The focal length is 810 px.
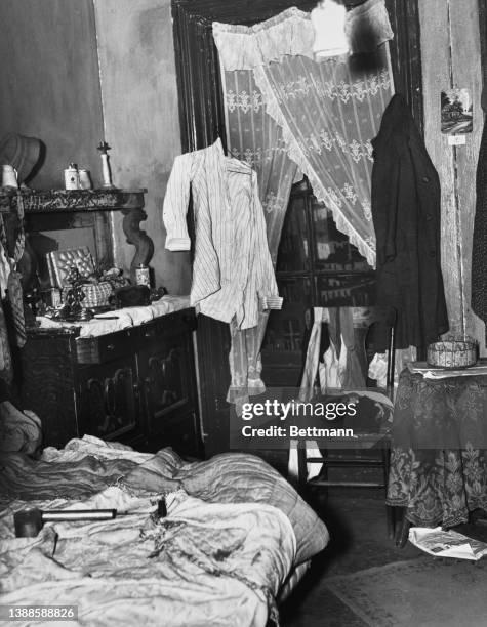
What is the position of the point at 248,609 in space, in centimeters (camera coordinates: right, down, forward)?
(1, 74, 203)

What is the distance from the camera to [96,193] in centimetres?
448

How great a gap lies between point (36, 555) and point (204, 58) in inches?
129

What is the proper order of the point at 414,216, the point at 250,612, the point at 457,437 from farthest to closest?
the point at 414,216 > the point at 457,437 > the point at 250,612

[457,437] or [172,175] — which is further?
[172,175]

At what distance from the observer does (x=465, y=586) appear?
10.7 ft

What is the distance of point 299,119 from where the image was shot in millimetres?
4512

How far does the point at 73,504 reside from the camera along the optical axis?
2615 mm

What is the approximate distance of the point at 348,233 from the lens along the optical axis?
4.51 metres

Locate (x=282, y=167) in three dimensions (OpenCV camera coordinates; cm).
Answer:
(22, -84, 462)

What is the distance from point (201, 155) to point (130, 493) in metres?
2.48

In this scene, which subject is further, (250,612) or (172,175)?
(172,175)

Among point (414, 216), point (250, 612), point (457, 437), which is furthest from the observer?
point (414, 216)

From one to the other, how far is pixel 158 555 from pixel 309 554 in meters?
0.52

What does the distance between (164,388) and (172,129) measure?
1.55 m

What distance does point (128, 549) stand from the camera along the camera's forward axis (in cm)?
231

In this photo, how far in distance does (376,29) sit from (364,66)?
0.20 metres

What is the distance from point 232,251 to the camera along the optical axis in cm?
465

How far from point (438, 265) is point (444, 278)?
0.46 feet

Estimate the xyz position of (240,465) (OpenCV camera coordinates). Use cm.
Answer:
(-1, 52, 278)

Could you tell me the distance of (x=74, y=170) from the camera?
14.4 feet

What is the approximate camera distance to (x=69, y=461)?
310cm

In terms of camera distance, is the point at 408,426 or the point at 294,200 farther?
the point at 294,200
